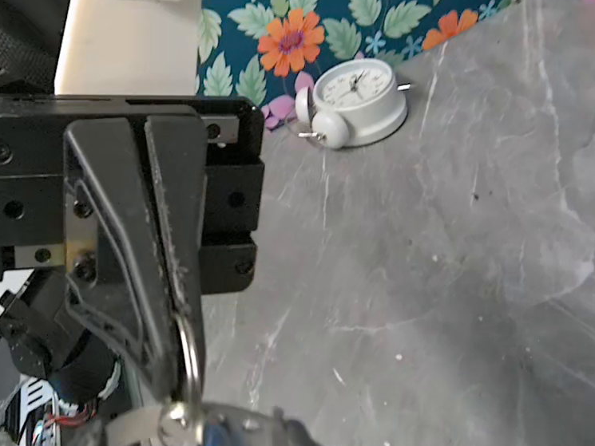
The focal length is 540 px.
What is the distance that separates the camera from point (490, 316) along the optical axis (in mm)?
501

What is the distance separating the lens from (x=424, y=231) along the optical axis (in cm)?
57.8

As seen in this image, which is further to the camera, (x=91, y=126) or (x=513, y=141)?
(x=513, y=141)

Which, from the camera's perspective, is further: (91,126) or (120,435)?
(91,126)

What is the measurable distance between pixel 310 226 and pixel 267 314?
0.115 m

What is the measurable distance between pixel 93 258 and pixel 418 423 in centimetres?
34.4

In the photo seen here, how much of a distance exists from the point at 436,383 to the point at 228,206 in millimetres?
315

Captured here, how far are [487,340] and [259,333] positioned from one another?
191 millimetres

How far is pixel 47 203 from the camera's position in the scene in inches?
6.87

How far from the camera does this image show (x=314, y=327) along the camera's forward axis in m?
0.531

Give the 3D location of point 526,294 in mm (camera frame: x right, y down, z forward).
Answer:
(181, 51, 506)

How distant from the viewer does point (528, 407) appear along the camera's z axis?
0.446m

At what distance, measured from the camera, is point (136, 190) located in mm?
147

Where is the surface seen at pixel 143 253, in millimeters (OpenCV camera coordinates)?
(-39, 7, 134)

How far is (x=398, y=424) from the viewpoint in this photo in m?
0.456

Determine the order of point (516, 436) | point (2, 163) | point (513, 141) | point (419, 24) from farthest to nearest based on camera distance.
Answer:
point (419, 24), point (513, 141), point (516, 436), point (2, 163)

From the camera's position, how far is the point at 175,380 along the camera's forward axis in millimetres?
124

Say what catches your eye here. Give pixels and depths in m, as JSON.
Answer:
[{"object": "round white alarm clock", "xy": [358, 102], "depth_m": 0.678}]
